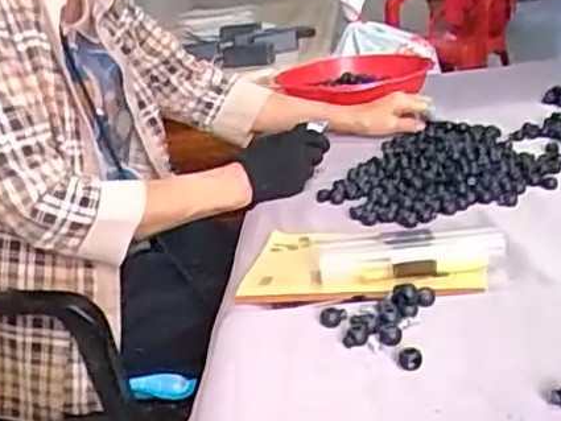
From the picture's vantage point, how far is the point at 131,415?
86.2cm

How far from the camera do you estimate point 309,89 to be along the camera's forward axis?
3.941 feet

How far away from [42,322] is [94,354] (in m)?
0.070

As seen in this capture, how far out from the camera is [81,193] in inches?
30.42

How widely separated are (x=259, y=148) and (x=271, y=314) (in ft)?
1.327

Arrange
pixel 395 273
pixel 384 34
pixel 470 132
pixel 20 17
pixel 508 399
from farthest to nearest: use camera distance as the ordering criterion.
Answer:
pixel 384 34 → pixel 470 132 → pixel 20 17 → pixel 395 273 → pixel 508 399

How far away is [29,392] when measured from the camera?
86.4cm

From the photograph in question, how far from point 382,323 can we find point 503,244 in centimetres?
14.6

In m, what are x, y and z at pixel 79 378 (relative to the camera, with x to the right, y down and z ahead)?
(-0.231, 0.193, 0.855)

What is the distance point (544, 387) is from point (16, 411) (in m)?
0.644

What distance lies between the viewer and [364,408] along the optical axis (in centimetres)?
45.9

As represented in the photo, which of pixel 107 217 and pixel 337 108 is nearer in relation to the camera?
pixel 107 217

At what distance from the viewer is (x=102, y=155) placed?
0.884 meters

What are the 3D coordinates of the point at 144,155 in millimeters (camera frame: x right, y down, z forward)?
(-199, -81, 1091)

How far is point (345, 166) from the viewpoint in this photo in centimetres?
95.5

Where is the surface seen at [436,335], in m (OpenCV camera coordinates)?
(0.112, 0.090, 0.529)

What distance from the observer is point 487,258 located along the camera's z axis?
618 millimetres

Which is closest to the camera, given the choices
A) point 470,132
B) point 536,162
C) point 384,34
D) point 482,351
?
point 482,351

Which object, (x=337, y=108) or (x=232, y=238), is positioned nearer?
(x=232, y=238)

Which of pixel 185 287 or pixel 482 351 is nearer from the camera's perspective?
pixel 482 351

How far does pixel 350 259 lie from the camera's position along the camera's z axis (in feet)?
2.083

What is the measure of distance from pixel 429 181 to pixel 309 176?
17.7cm

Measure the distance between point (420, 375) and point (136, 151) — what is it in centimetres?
67.0
